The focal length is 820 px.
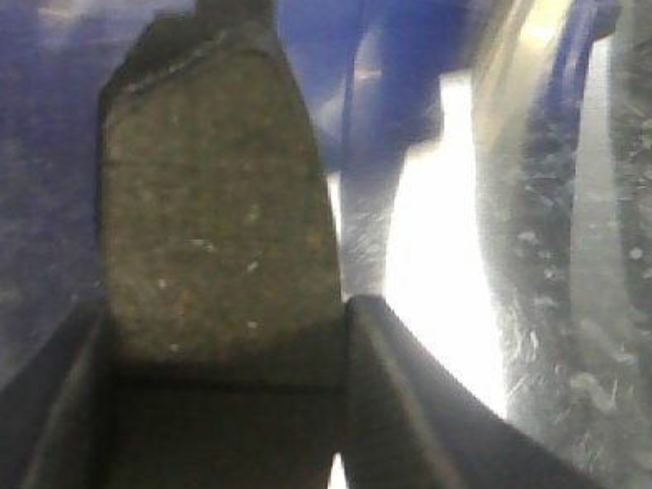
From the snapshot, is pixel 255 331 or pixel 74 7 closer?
pixel 255 331

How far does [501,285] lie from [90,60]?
283 millimetres

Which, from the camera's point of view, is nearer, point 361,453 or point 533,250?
point 361,453

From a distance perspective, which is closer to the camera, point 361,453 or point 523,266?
point 361,453

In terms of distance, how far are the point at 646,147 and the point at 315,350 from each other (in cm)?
53.1

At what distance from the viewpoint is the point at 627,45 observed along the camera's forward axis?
2.240ft

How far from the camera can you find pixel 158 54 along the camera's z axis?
104 millimetres

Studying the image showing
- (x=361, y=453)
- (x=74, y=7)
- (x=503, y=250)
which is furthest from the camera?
(x=74, y=7)

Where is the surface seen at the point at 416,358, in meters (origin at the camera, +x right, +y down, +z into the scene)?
(0.011, 0.014, 0.103)

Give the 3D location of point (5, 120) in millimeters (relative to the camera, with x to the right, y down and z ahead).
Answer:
(-184, -70, 451)

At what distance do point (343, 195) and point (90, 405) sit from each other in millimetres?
389

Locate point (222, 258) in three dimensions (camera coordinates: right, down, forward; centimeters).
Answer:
(-1.4, 0.2, 10.9)

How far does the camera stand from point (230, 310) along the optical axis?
0.364 feet

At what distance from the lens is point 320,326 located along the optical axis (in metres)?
0.115

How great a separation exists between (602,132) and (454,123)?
0.111 m

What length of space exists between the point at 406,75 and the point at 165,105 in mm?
496

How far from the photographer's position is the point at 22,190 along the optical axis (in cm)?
42.1

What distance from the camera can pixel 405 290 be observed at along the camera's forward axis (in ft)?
1.462

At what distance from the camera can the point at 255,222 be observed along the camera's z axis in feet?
0.355

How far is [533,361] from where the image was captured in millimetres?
438

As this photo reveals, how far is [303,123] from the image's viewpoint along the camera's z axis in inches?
4.24

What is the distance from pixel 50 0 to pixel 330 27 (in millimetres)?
204

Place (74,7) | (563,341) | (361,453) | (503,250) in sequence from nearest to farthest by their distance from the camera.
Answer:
1. (361,453)
2. (563,341)
3. (503,250)
4. (74,7)
